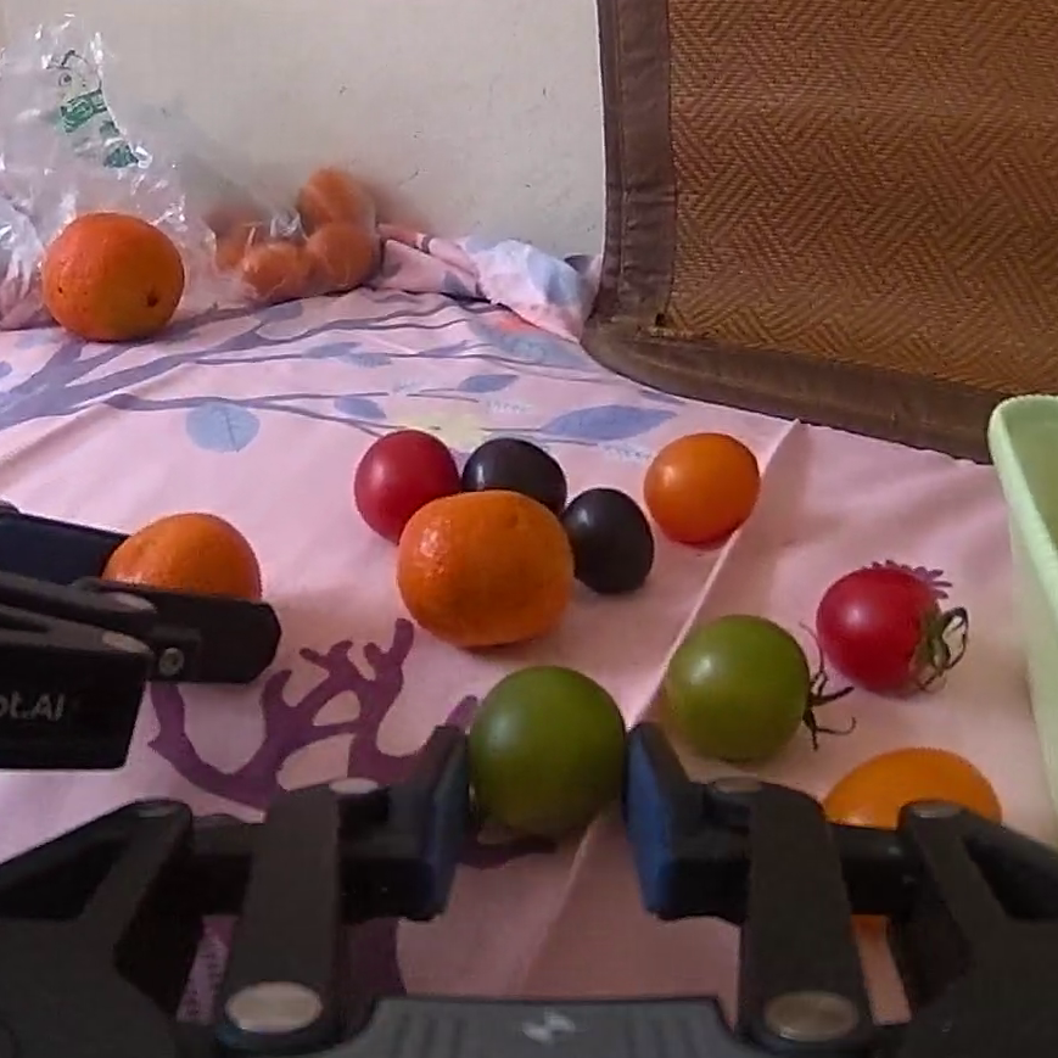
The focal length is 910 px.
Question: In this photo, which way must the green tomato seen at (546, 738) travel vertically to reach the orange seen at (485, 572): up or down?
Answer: up

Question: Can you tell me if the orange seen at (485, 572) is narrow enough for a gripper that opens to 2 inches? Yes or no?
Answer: yes

